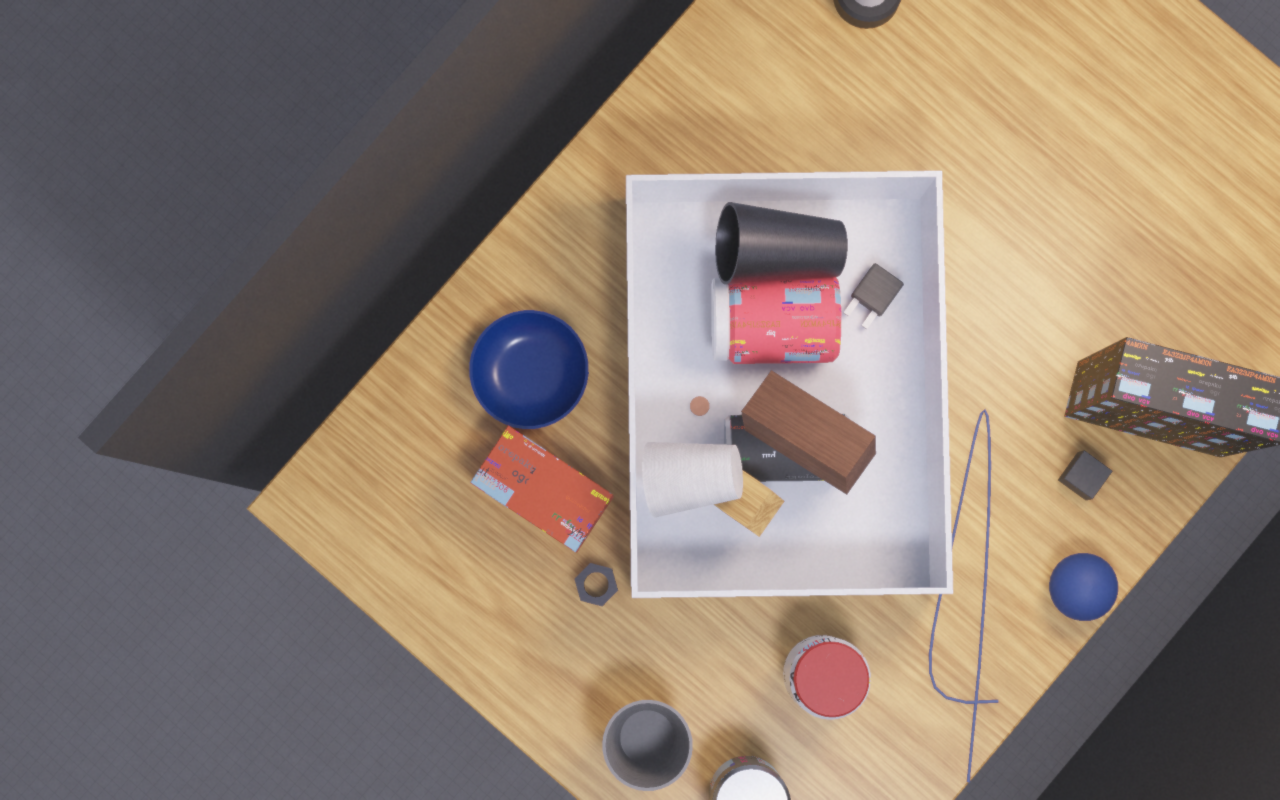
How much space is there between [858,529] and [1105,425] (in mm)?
265

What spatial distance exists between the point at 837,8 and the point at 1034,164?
0.833 feet

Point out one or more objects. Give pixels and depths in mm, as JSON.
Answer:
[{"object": "coin", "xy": [699, 406], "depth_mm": 2080}]

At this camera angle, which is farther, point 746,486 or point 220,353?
point 746,486

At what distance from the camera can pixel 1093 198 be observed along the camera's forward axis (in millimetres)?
2102

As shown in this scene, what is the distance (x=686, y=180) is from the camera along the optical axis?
198.7cm

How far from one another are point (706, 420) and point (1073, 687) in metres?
1.07

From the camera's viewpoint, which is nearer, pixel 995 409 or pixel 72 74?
pixel 995 409

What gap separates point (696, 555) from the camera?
206.9cm

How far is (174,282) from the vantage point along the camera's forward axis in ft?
9.76

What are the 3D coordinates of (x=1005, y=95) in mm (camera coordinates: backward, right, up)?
(-2112, 370, 308)

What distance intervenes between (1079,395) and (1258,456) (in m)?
1.03

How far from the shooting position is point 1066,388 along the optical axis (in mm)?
2086

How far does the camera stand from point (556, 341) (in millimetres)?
2083

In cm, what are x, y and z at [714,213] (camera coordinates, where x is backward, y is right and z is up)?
(-209.9, 7.5, 18.8)

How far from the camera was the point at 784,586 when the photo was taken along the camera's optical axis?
2.07 meters

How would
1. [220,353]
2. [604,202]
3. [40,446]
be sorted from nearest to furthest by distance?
[220,353]
[604,202]
[40,446]

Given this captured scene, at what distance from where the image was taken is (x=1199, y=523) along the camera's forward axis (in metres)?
2.94
